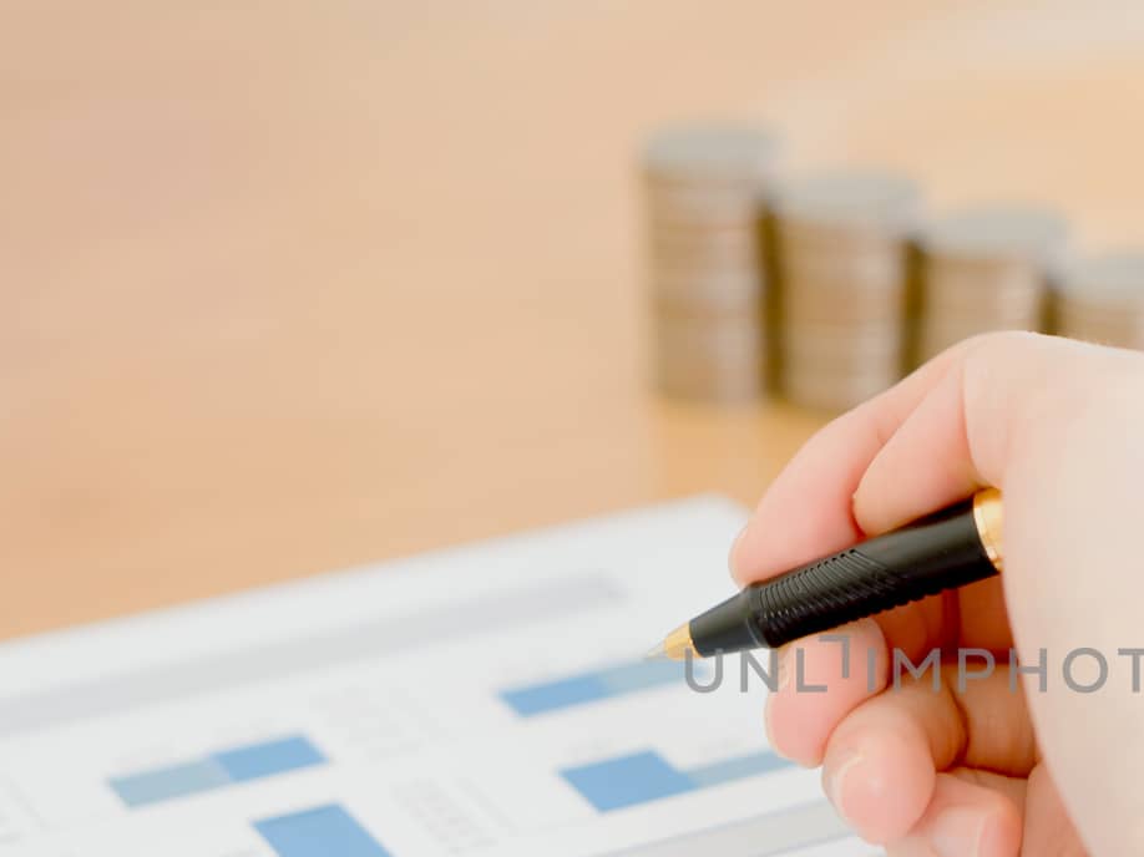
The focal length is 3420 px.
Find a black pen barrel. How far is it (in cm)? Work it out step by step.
Position in the image: (850, 582)
Opposite edges: (691, 642), (977, 538)
Apparent span = √((977 - 691)² + (642 - 538)²) = 304 px
Real span ≈ 3.4 cm
Distance = focal length × real span / apparent span = 3420 × 3.4 / 304 = 38.2 cm
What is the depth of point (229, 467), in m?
0.540
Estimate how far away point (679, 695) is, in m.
0.452
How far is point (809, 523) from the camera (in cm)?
39.4
